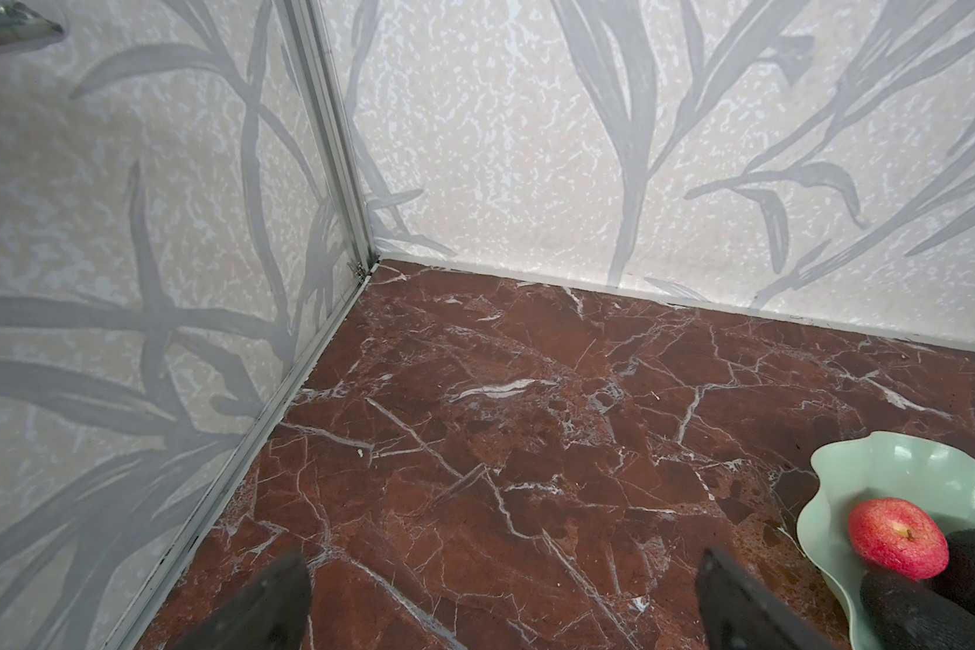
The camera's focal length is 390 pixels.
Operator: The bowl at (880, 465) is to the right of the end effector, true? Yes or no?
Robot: Yes
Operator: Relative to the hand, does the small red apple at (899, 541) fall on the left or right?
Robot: right
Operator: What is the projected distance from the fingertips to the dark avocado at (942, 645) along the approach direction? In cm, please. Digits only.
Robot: 9
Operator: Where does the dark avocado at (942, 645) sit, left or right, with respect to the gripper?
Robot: right
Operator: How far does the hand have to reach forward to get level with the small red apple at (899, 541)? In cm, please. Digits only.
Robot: 14
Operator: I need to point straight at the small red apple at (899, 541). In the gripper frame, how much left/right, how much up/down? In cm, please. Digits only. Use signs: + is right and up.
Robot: [31, -17]
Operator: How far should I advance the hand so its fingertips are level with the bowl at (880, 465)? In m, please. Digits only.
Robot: 0.20
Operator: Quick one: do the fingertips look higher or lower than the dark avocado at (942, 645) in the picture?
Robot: Higher
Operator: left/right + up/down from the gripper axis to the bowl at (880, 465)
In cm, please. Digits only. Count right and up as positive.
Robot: [34, -16]
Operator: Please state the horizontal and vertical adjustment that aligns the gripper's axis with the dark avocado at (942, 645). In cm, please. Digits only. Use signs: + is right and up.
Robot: [30, -20]
